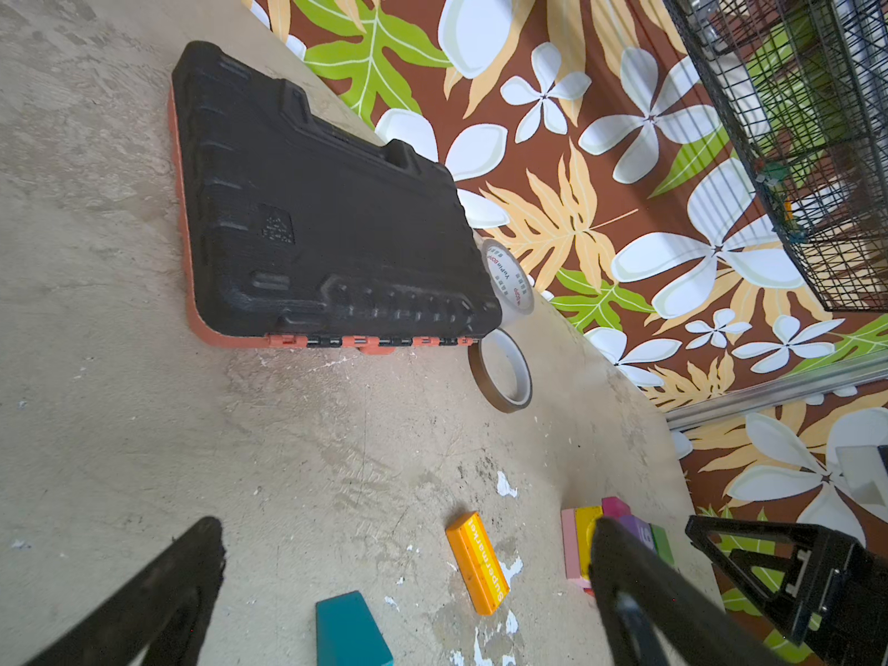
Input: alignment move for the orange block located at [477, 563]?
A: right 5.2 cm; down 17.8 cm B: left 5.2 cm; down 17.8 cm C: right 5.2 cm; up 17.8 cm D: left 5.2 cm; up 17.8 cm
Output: A: right 5.2 cm; down 17.8 cm
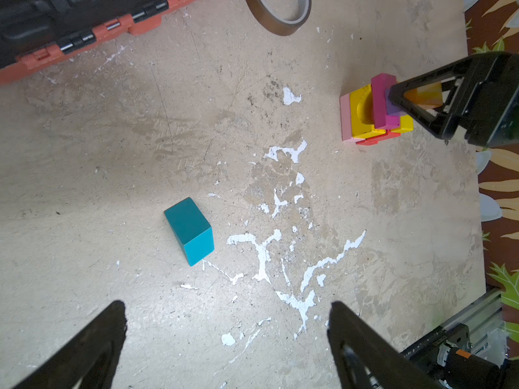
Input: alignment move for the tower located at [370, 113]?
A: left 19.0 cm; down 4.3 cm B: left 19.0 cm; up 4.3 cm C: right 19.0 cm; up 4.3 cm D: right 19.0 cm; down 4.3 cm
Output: C: right 19.0 cm; up 4.3 cm
